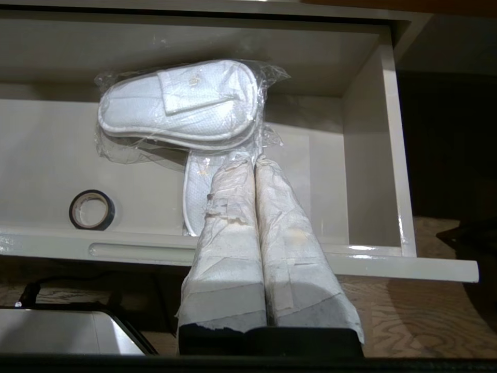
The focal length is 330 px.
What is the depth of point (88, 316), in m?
0.572
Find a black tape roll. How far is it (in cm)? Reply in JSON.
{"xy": [89, 195], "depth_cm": 47.2}
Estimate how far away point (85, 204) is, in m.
0.475
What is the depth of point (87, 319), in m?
0.570
